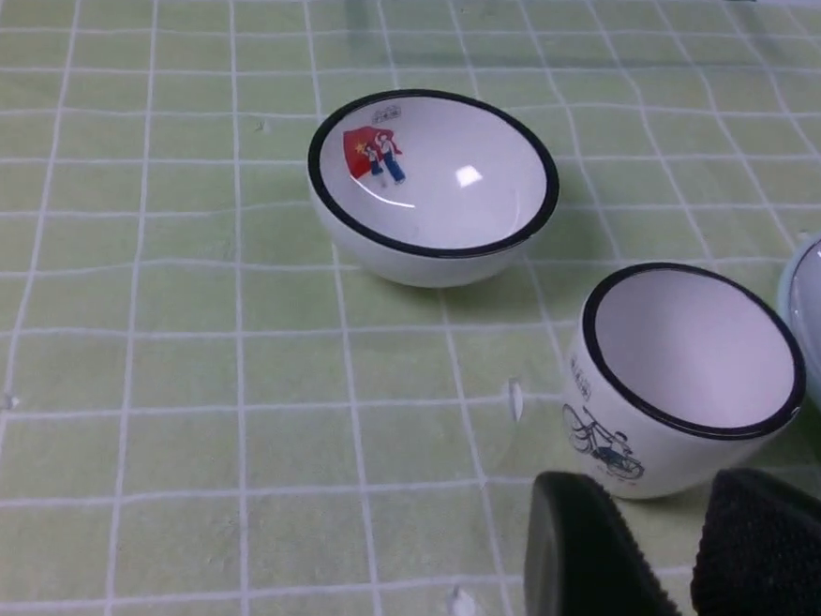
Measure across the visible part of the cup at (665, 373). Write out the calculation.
Physical size: about 8.3 cm
Endpoints: (565, 424), (779, 317)
Apparent size = sqrt((779 - 565)^2 + (424 - 317)^2) = 239 px
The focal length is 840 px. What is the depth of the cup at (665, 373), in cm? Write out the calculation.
Distance from the camera = focal length * physical size / apparent size = 840 * 8.3 / 239 = 29.2 cm
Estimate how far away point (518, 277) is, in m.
0.407
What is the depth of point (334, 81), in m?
0.492
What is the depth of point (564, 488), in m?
0.110
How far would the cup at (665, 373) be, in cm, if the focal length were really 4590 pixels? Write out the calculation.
Distance from the camera = focal length * physical size / apparent size = 4590 * 8.3 / 239 = 159.4 cm
